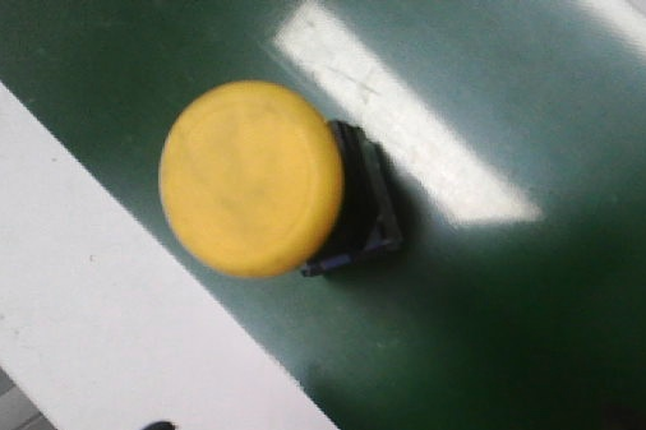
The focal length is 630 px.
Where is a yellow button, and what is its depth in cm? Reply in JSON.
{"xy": [252, 177], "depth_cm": 12.6}
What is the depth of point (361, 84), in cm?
19.3
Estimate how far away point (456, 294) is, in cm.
19.1
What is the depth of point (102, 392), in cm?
29.6
